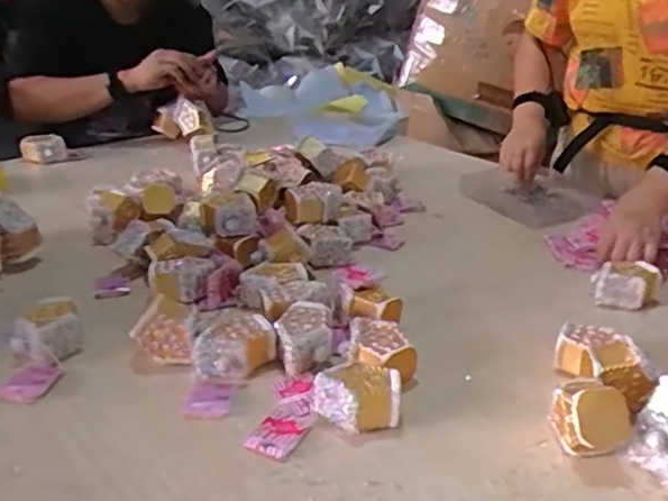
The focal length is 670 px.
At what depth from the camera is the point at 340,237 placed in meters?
1.057

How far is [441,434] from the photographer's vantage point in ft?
2.252

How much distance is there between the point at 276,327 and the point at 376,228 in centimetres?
37.6

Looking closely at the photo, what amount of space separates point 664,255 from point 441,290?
0.349 meters

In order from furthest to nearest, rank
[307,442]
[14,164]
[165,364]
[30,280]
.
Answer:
[14,164] → [30,280] → [165,364] → [307,442]

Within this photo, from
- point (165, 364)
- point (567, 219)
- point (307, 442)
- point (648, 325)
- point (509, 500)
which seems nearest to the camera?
point (509, 500)

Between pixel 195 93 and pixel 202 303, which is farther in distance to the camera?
pixel 195 93

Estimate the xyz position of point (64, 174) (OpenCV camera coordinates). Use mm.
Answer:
(-652, -183, 1639)

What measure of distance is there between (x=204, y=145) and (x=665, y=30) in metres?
0.953

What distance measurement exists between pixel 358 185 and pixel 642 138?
54.1 cm

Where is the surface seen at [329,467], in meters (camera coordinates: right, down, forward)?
(-0.004, 0.209, 0.644)

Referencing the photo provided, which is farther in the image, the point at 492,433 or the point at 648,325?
the point at 648,325

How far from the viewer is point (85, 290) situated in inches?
39.67

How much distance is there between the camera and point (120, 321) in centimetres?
93.7

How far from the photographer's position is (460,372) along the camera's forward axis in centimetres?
78.4

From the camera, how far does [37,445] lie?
2.305 feet

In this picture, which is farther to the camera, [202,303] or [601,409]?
[202,303]

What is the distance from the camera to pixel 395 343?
0.761 metres

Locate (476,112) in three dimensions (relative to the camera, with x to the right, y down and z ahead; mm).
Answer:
(611, -589, 2856)

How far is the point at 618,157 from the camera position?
4.109ft

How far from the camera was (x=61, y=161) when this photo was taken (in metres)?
1.655

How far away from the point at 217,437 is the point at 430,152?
1.227 metres

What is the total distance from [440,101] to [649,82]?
68.32 inches
